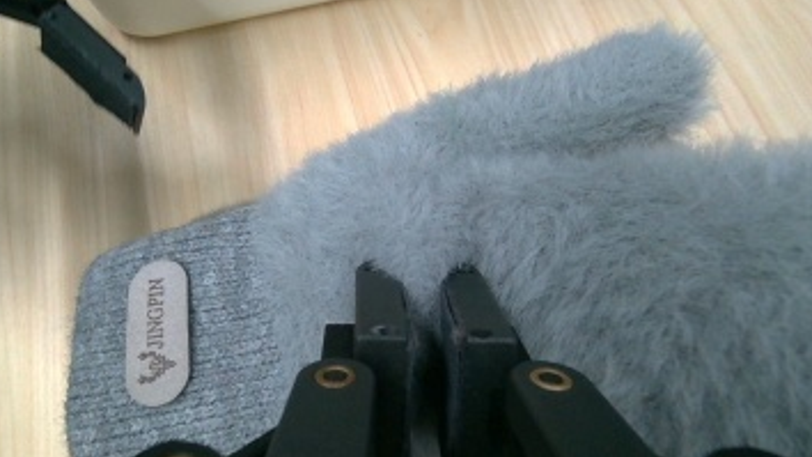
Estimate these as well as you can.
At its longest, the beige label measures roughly 64 millimeters.
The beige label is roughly 28 millimeters across.
